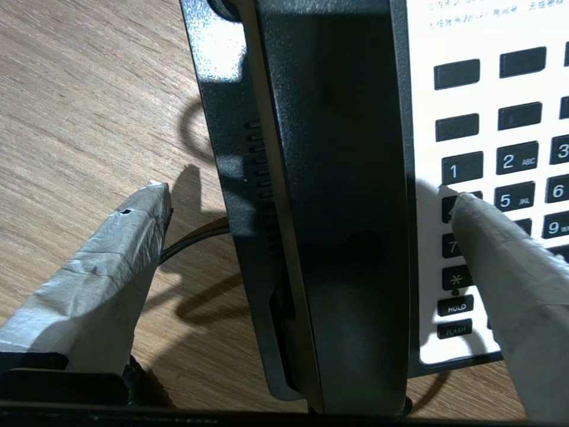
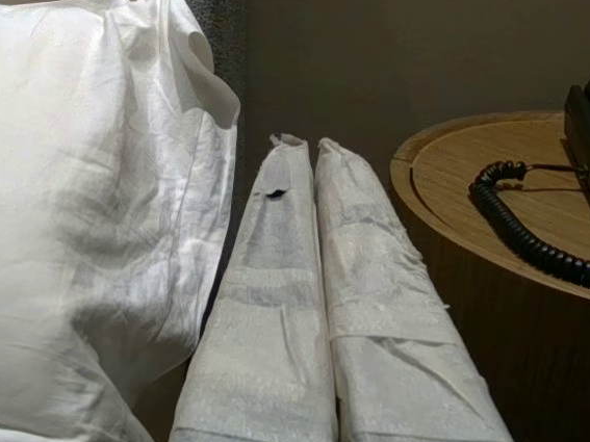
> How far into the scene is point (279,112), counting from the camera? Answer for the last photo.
836 millimetres
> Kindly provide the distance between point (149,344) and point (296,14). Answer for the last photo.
498 millimetres
